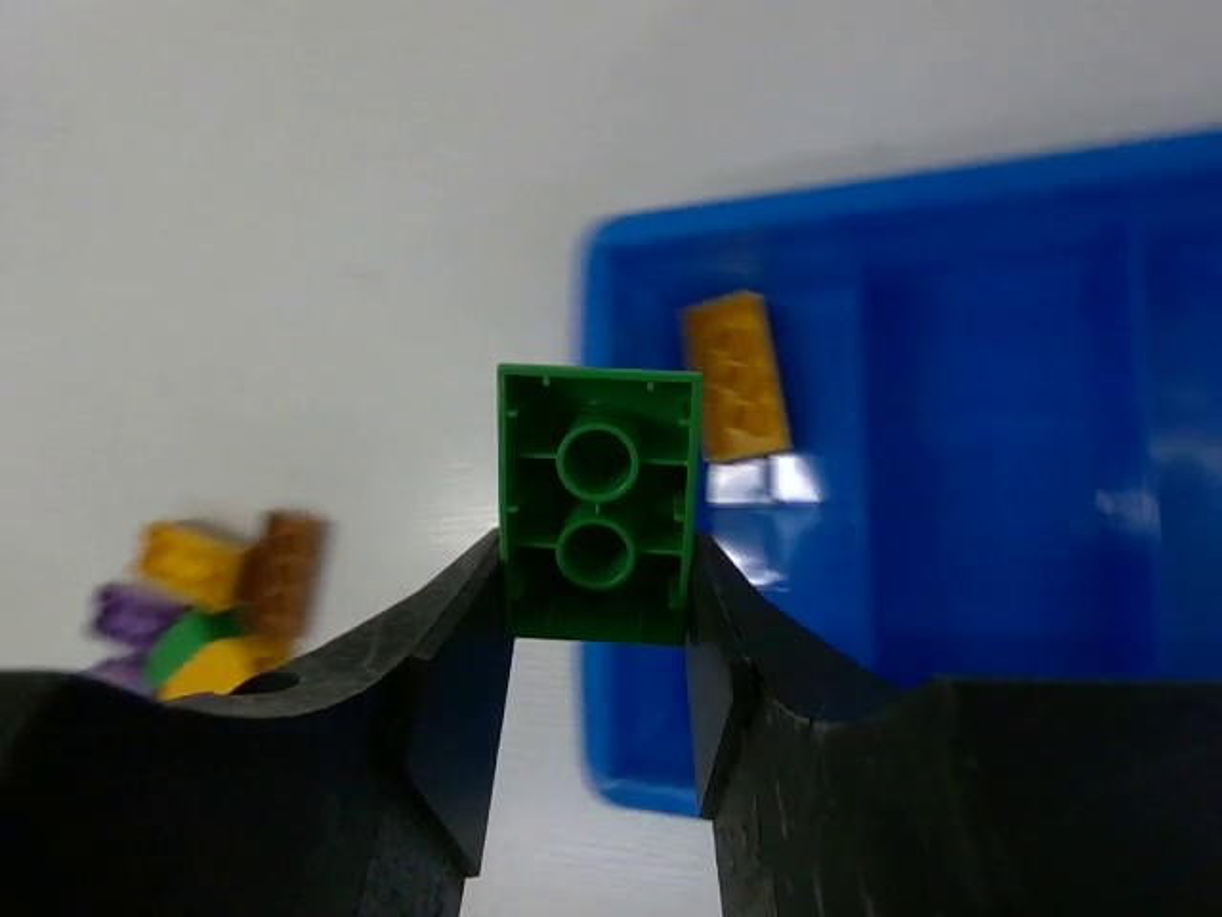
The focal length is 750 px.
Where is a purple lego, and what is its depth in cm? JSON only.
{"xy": [134, 616], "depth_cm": 42.0}
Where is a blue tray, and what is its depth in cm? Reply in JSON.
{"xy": [995, 495], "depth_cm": 28.9}
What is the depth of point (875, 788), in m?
0.04
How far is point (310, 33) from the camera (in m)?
0.45
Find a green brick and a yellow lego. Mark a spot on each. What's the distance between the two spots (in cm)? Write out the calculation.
Green brick: at (600, 444), depth ≈ 12.4 cm
Yellow lego: at (728, 339), depth ≈ 31.1 cm
Difference across the image ≈ 6.5 cm
Depth difference = 31.1 - 12.4 = 18.7 cm
Straight-line distance = √(difference across the image² + depth difference²) = √(6.5² + 18.7²) = 19.8 cm
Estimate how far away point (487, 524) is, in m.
0.37
